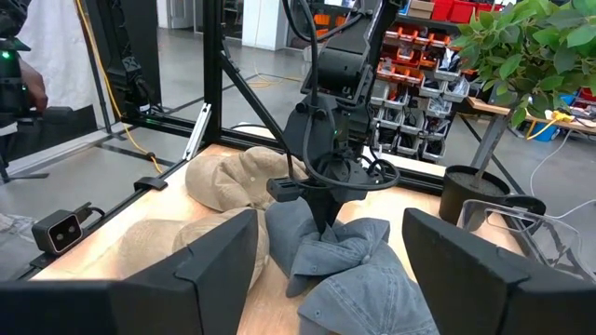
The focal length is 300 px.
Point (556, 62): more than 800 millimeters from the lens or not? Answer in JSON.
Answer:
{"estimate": false}
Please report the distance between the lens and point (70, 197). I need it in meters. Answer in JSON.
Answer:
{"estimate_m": 1.807}
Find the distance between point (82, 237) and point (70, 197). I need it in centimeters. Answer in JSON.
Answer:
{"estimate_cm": 172.3}
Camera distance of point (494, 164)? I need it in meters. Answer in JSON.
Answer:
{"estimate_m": 2.882}
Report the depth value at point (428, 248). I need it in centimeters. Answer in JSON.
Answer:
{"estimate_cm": 8.7}
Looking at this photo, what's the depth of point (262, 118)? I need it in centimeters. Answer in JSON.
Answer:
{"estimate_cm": 73.1}
